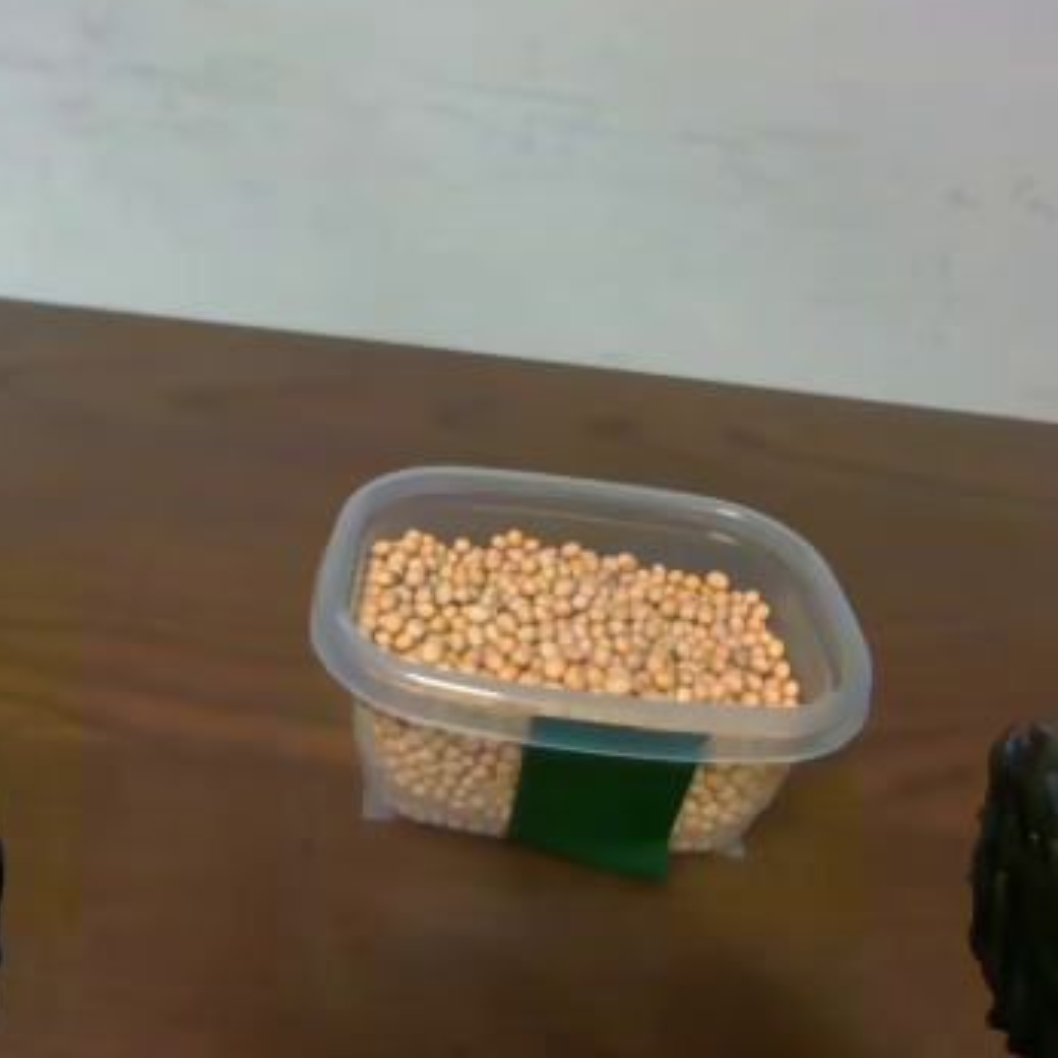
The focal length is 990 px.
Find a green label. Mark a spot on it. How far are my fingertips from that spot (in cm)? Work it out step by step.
Where the fingertips would meet: pixel (461, 867), depth ≈ 9.5 cm
Green label: pixel (599, 800), depth ≈ 27.4 cm
Ahead = object depth − fingertip depth = 27.4 − 9.5 = 17.9 cm
Right of the fingertips ≈ 3.8 cm
Down from the fingertips ≈ 4.7 cm
Distance = √(ahead² + right² + down²) = √(17.9² + 3.8² + 4.7²) = 18.9 cm
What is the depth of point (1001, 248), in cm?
60.1
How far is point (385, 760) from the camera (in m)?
0.28
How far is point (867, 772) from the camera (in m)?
0.35
